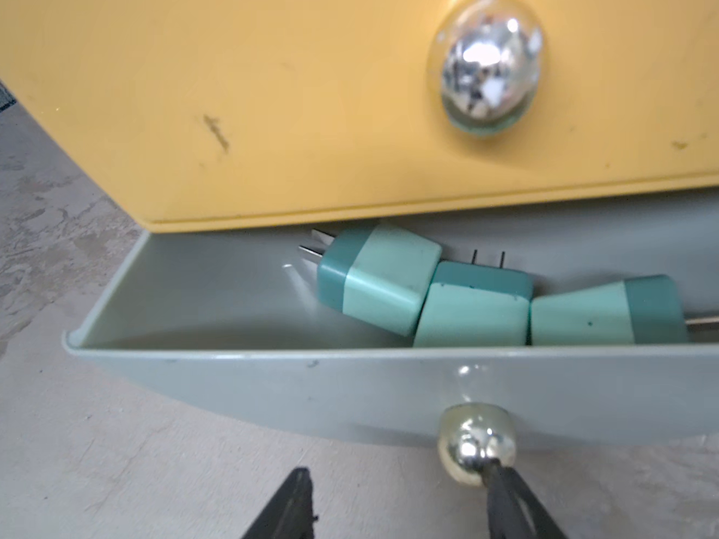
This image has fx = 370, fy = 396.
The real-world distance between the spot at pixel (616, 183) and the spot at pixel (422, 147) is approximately 2.0 in.
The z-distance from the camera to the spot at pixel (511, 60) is 2.5 in.
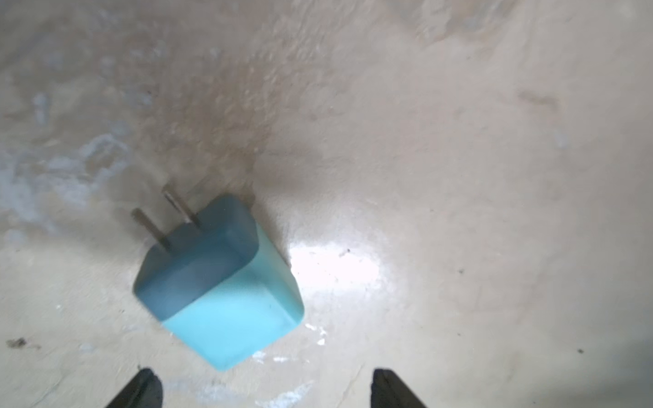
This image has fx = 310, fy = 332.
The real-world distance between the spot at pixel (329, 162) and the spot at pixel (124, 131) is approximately 2.7 in.
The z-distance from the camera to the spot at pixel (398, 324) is 5.8 in.
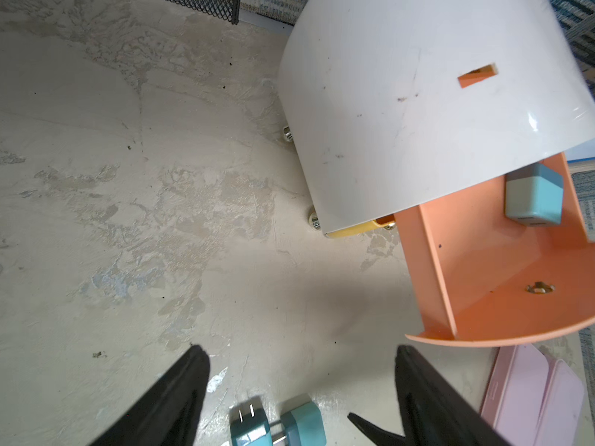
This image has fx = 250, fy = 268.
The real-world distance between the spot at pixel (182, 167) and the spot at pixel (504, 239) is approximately 13.8 in.
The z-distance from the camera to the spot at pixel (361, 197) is 7.4 in.
